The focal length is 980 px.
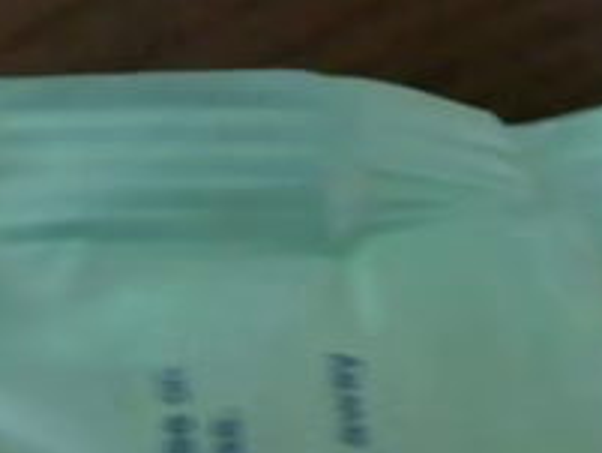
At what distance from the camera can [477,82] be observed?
7.9 cm

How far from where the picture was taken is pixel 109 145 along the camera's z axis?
0.077 m

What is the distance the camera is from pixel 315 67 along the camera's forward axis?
0.260 feet

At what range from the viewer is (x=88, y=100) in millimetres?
78

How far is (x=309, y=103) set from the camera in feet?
0.249

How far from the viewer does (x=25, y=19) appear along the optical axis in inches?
3.16

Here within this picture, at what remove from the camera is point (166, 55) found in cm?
8.0

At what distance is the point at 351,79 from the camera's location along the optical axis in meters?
0.078

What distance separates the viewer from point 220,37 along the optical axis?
8.0cm
